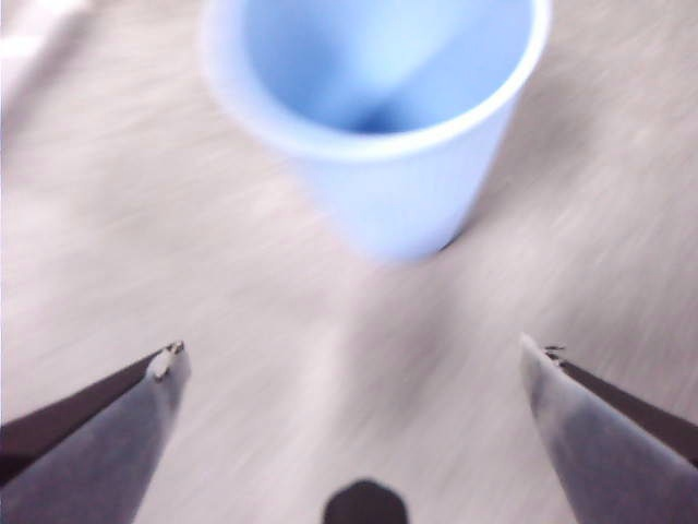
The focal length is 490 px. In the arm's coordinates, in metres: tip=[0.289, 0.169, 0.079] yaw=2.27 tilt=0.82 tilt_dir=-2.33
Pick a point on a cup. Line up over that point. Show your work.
Cup: pixel (386, 97)
Spot straight below the gripper: (374, 400)
Offset right in the image ≈ 0.009 m
Offset up in the image ≈ 0.115 m
Image right, in the arm's axes = (cos(yaw), sin(yaw)) = (cos(2.27), sin(2.27)) = (-0.644, 0.765)
Image up, in the arm's axes = (-sin(yaw), cos(yaw)) = (-0.765, -0.644)
Move = offset right · image right + offset up · image up = 0.009 · (-0.644, 0.765) + 0.115 · (-0.765, -0.644) = (-0.094, -0.067) m
New position = tip + move = (0.289, 0.169) + (-0.094, -0.067) = (0.195, 0.102) m
Distance to move = √((-0.094)² + (-0.067)²) = 0.115 m
Already lined up (within 0.02 m)? 0.115 ≥ 0.02, so no
